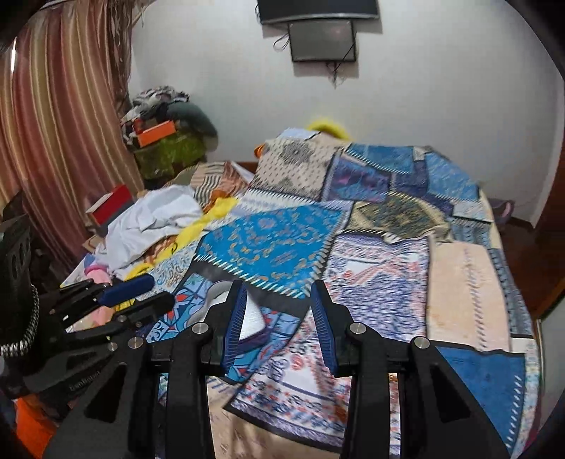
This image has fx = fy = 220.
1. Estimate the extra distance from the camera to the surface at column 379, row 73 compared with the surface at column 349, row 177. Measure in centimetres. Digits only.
33
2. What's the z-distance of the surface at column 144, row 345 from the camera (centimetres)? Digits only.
6
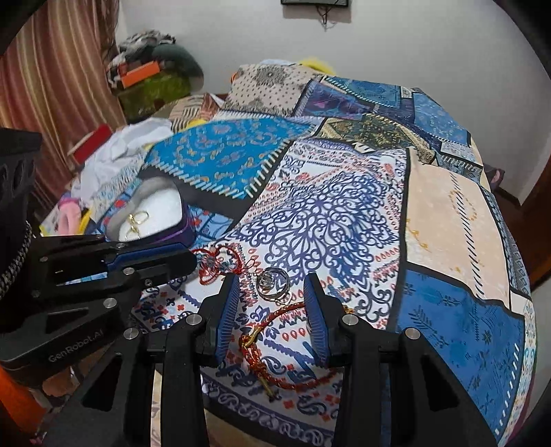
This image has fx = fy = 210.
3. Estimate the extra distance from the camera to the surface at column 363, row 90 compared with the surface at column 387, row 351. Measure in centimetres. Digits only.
48
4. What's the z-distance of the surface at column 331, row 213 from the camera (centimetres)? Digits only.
16
